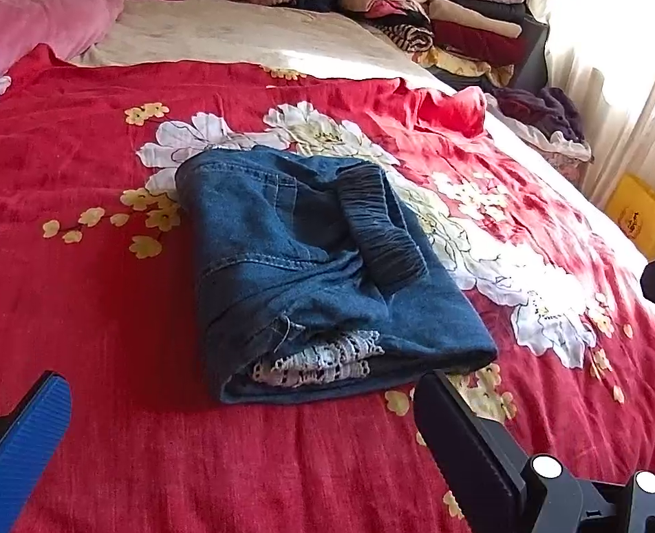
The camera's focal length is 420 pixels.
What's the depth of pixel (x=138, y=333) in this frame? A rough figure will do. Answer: That's 222mm.
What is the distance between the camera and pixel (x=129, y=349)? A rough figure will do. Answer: Depth: 212mm.
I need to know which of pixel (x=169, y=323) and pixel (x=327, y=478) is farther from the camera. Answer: Pixel (x=169, y=323) sits farther back.
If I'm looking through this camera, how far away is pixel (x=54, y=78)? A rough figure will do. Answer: 478mm from the camera.
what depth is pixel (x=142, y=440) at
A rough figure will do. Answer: Its depth is about 176mm.
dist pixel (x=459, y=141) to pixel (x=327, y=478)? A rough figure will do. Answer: Approximately 542mm.
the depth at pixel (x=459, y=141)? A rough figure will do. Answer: 605mm.
